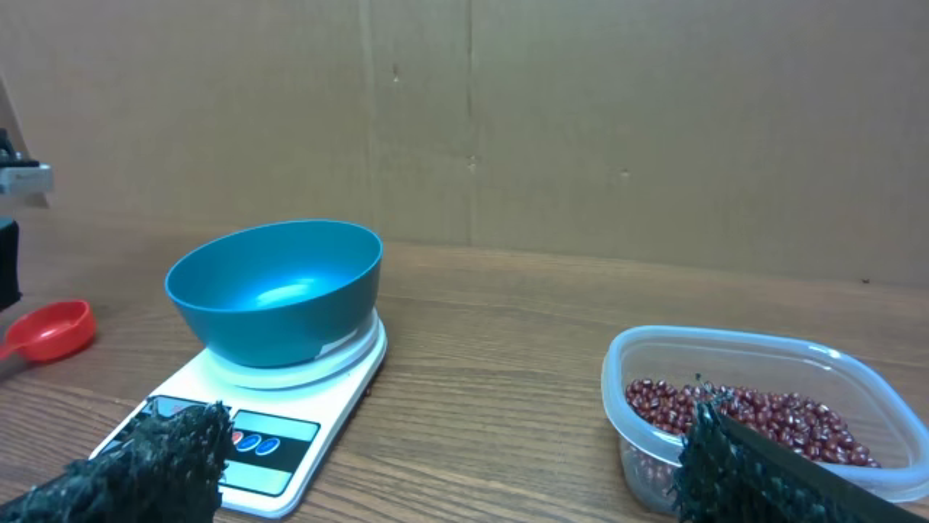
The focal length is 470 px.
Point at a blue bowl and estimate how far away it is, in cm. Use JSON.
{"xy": [272, 291], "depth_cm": 45.0}
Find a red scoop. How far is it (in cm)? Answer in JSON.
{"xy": [52, 331], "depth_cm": 44.5}
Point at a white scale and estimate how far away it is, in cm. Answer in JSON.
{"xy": [292, 404], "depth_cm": 34.1}
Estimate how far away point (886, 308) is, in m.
0.482
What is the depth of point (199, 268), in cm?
39.9
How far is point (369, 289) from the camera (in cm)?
36.6
